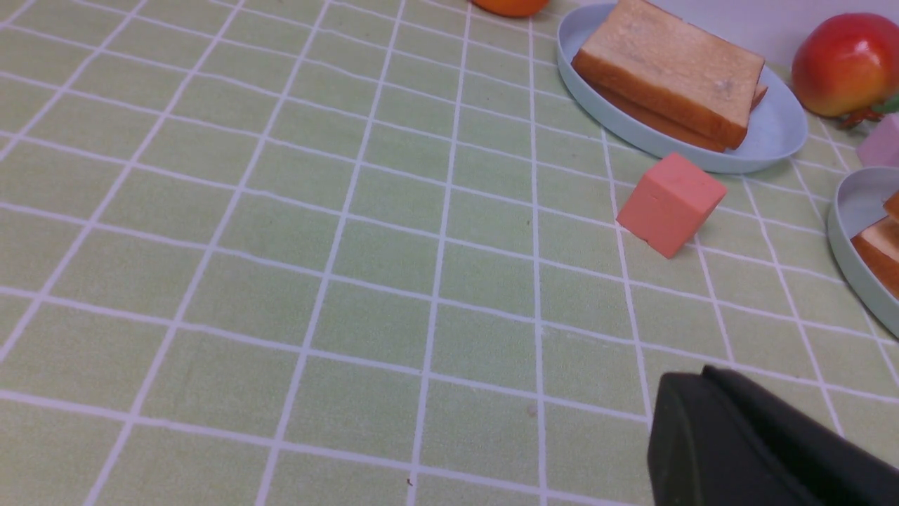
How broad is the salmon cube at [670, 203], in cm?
Best guess: 3.6 cm.

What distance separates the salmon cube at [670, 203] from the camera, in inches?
It's roughly 12.2 in from the lens.

